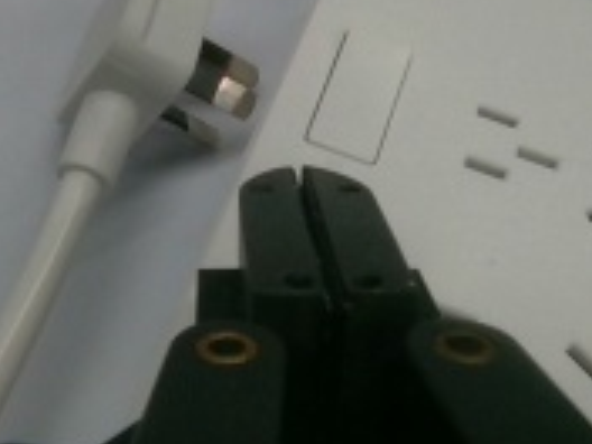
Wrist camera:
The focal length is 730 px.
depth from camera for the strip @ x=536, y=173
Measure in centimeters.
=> 14.1 cm
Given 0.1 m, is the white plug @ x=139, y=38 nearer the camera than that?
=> nope
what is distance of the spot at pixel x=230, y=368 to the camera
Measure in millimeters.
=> 69 mm
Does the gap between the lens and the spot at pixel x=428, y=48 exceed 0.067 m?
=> yep
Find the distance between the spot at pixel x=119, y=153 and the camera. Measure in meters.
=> 0.131 m
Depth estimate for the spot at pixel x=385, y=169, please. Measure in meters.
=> 0.136 m
